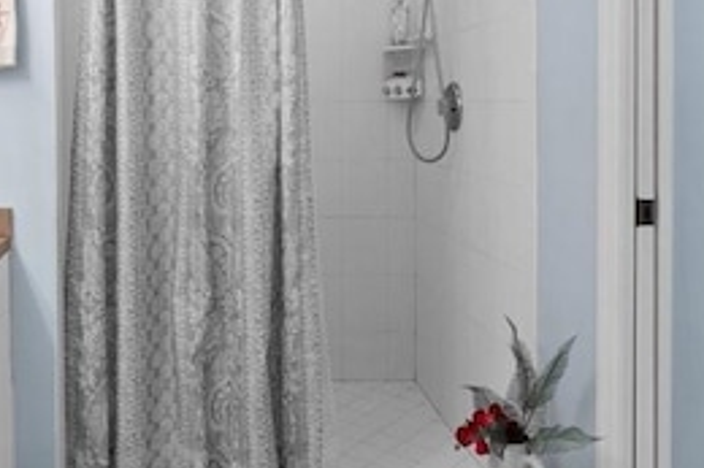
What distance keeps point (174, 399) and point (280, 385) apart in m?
0.32

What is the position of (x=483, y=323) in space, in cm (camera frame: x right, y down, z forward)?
(41, 28, 275)

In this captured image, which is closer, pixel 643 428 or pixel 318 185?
pixel 643 428

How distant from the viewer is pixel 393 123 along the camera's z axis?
11.1 ft

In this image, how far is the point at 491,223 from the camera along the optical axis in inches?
104

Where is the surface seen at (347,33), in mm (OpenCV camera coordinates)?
(-27, -874, 3259)

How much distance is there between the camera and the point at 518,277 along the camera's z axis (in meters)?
2.43

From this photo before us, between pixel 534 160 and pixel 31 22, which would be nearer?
pixel 31 22

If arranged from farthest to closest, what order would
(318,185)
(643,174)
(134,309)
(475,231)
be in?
(318,185) → (475,231) → (134,309) → (643,174)

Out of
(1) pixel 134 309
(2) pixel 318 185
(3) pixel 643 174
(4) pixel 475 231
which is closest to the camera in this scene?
(3) pixel 643 174

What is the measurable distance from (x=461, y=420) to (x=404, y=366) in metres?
0.61

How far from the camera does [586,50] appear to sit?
195 centimetres

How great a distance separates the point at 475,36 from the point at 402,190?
0.94 m

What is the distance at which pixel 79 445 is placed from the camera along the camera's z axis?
228cm

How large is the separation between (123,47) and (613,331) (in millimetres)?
1446

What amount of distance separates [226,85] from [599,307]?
113cm

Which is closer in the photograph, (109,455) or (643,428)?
(643,428)

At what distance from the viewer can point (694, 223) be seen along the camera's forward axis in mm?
1977

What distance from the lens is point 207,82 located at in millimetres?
2193

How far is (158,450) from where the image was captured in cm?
240

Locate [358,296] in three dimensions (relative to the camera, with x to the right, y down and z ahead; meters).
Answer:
(0.00, 0.26, 3.49)

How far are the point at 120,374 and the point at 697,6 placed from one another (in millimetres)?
1803

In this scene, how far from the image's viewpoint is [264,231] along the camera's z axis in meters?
2.24
